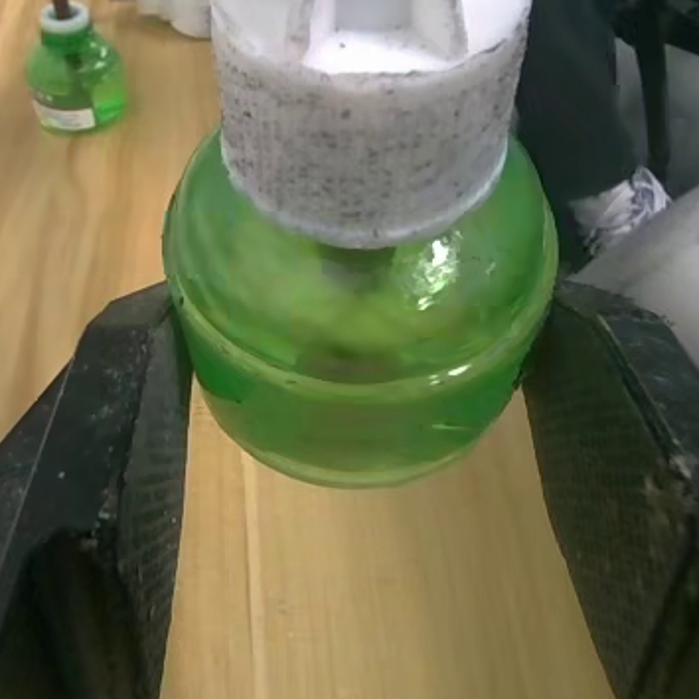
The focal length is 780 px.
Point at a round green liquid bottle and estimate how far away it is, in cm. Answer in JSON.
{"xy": [358, 366], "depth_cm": 7.3}
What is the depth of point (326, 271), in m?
0.070
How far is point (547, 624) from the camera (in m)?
0.214
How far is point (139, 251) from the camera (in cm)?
30.4
